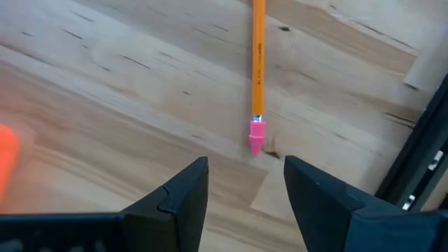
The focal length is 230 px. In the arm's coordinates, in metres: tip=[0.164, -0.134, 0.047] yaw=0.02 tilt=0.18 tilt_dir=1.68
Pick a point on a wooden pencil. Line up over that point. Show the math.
Wooden pencil: pixel (257, 70)
Where the gripper would land: (243, 136)
Gap right in the image ≈ 0.009 m
Gap up in the image ≈ 0.048 m
Image right, in the arm's axes = (cos(yaw), sin(yaw)) = (cos(0.02), sin(0.02)) = (1.000, 0.020)
Image up, in the arm's axes = (-sin(yaw), cos(yaw)) = (-0.020, 1.000)
Move = gap right · image right + gap up · image up = 0.009 · (1.000, 0.020) + 0.048 · (-0.020, 1.000) = (0.008, 0.048) m
New position = tip + move = (0.164, -0.134) + (0.008, 0.048) = (0.172, -0.086) m
Length of the move = √(0.008² + 0.048²) = 0.049 m
Lined up already (within 0.02 m)? 0.049 ≥ 0.02, so no
